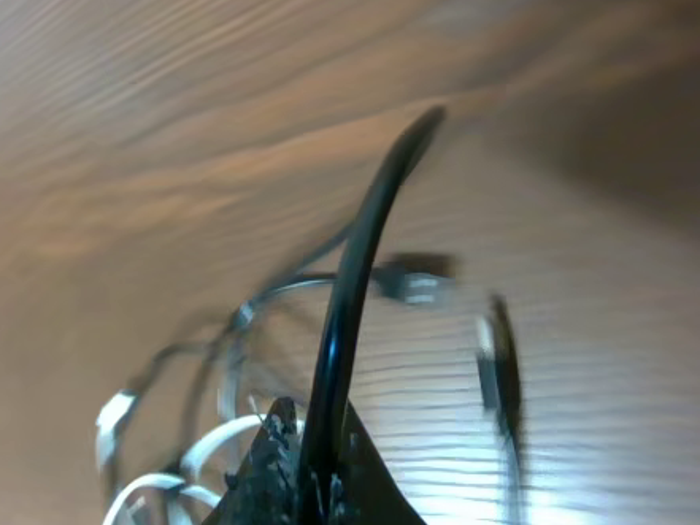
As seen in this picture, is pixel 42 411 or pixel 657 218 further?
pixel 42 411

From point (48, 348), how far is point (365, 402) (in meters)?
0.23

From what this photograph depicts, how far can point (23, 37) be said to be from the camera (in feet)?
1.06

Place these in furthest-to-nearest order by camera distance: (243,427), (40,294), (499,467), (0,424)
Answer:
1. (0,424)
2. (40,294)
3. (243,427)
4. (499,467)

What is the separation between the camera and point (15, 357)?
13.12 inches

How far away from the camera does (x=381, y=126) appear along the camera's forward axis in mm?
213

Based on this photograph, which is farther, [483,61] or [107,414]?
[107,414]

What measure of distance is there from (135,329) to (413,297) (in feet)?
0.54

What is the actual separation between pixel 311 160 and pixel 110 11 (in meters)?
0.17

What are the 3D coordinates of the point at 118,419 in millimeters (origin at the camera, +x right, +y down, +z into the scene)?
(-135, 92, 287)

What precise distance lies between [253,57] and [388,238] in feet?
0.36

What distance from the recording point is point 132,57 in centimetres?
27.7

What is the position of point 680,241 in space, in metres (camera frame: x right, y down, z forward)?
(0.102, -0.006, 0.170)

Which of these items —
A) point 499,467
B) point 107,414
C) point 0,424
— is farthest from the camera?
point 0,424

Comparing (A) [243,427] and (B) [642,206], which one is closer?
(B) [642,206]

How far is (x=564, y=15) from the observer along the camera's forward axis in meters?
0.18

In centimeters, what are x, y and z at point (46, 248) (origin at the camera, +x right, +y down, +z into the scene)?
(-19.7, -0.9, 31.6)

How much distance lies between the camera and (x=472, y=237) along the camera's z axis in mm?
197

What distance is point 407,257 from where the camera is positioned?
209 mm

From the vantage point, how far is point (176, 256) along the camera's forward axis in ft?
0.87

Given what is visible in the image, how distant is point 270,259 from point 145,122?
0.11 meters

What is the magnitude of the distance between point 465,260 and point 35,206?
0.28 metres

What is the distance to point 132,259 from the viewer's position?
0.917 ft
